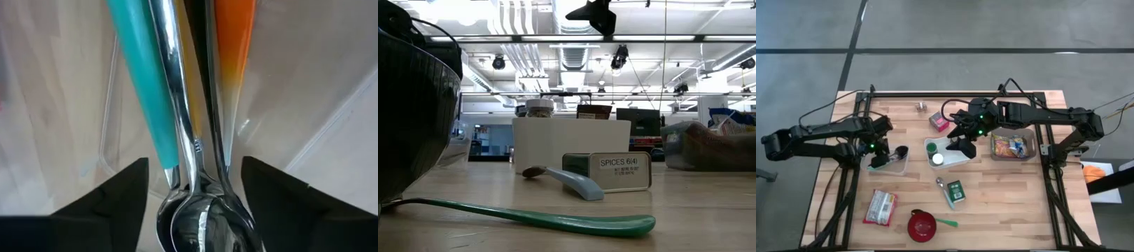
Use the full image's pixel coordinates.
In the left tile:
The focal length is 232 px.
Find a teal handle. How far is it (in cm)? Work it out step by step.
Position in the image: (145, 81)
Edge pixels: (133, 83), (164, 74)
Size in pixels = √((164 - 133)² + (83 - 74)²) = 32 px
Physical size ≈ 1.3 cm
Depth = focal length × physical size / size in pixels = 232 × 1.3 / 32 = 9.4 cm
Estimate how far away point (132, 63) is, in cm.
8.8
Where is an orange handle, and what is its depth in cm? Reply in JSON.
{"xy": [233, 45], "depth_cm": 9.4}
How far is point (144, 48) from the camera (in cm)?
8.4
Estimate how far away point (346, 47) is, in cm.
9.8
